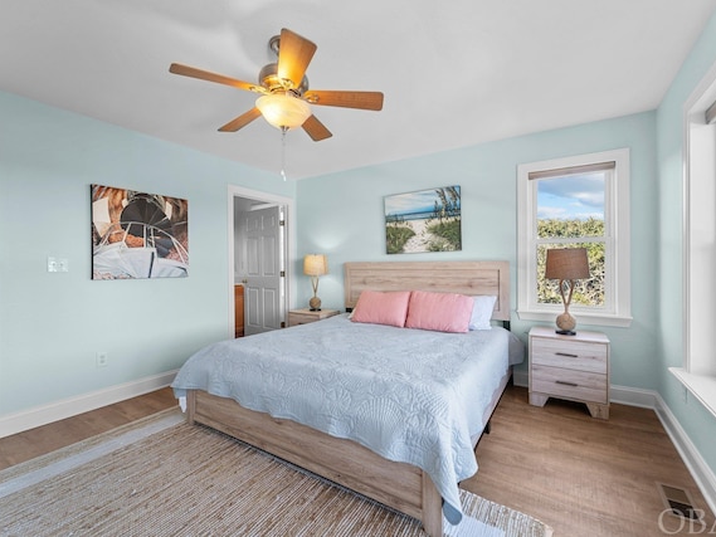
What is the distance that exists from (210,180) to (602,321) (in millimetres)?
4036

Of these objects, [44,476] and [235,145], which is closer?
[44,476]

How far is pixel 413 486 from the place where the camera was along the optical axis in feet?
4.79

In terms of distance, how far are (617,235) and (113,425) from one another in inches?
167

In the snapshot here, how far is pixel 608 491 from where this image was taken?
1669 mm

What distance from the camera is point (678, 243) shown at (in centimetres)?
208

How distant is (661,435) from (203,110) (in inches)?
158

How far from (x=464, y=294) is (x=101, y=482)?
9.92 ft

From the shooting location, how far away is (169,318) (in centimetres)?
326

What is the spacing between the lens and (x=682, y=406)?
200cm

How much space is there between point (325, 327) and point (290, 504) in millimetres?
1507

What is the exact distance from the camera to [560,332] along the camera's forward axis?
270cm

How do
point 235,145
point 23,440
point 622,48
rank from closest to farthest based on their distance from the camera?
point 622,48 → point 23,440 → point 235,145

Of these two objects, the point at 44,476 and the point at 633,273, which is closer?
the point at 44,476

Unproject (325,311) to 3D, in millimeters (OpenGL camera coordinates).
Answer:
(-410, -538, -4138)

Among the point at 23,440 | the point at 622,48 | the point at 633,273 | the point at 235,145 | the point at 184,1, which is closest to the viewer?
the point at 184,1

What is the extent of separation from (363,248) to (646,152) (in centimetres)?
278

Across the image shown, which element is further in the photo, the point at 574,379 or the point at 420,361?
the point at 574,379

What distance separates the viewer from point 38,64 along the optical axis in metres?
2.00

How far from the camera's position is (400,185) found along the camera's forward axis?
3.77m

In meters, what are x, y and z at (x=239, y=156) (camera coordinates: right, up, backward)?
(-1.31, 1.25, -3.66)

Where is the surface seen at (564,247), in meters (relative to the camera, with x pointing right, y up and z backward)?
(1.89, 0.20, -2.97)

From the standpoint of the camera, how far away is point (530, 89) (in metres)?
2.27
